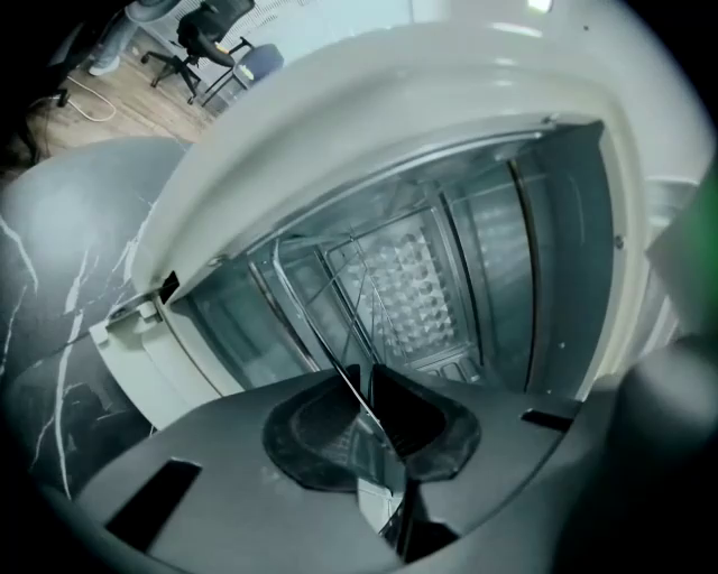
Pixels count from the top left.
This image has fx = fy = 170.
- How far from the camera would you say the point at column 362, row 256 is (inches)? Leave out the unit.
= 10.9
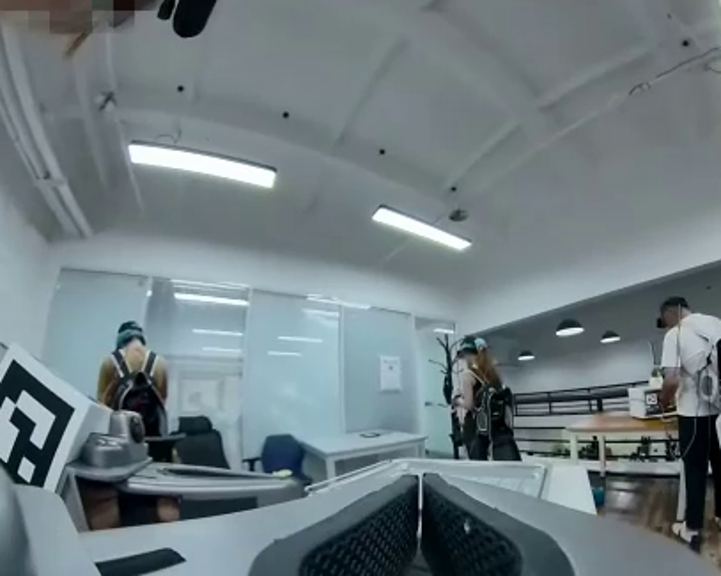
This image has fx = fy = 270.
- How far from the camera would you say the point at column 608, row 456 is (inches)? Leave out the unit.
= 69.9
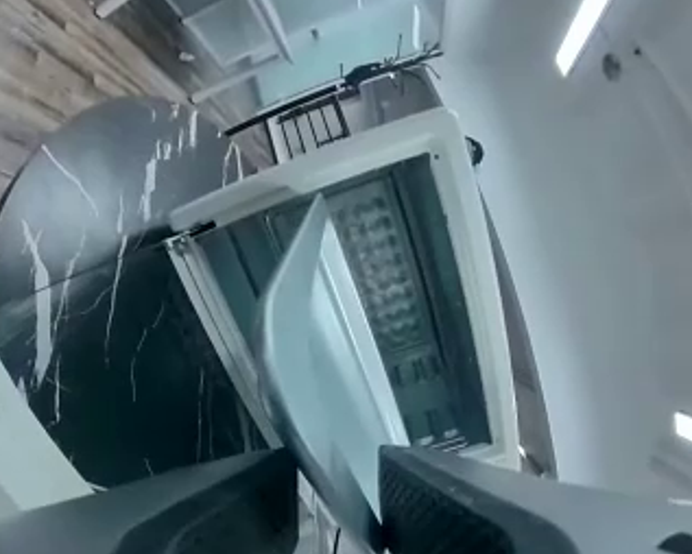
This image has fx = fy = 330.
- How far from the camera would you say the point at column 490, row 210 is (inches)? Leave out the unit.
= 129.3
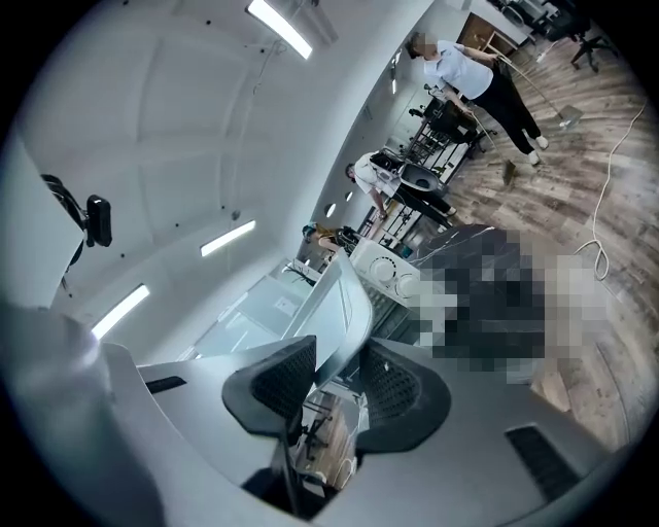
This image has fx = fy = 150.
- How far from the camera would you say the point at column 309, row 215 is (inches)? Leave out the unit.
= 141.6
